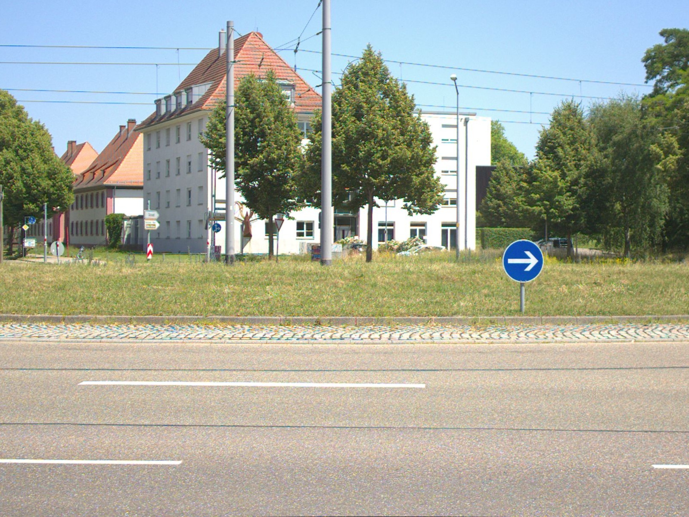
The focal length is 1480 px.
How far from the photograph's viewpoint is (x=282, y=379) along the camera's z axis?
13.9 m

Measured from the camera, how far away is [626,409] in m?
11.8

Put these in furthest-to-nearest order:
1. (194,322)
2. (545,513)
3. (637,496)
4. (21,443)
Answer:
(194,322) → (21,443) → (637,496) → (545,513)

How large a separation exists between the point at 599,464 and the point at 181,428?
3183 millimetres

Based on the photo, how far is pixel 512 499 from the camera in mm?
8099

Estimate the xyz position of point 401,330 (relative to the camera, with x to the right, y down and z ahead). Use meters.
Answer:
(0.73, 0.90, 18.67)

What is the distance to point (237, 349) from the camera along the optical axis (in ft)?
55.1

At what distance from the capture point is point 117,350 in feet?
54.5

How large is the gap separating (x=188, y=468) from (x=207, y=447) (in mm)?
814

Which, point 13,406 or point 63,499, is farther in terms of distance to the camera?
point 13,406

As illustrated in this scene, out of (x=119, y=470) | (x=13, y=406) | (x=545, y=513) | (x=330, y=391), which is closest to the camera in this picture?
(x=545, y=513)

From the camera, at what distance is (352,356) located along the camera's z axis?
1610cm

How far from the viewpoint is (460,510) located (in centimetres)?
790

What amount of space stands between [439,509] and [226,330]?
1078 centimetres

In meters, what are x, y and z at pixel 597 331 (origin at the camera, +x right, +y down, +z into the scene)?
(3.19, 0.92, 18.56)

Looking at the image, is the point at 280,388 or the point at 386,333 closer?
the point at 280,388

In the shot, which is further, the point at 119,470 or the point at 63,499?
the point at 119,470

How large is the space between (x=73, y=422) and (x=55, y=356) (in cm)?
503

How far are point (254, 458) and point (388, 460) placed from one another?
0.86 metres

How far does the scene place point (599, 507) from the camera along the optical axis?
7.93 meters

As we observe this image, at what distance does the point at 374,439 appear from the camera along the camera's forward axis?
33.8 feet

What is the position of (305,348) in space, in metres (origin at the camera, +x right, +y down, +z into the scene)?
(-0.44, 1.03, 16.91)

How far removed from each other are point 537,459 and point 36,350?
8.69 meters
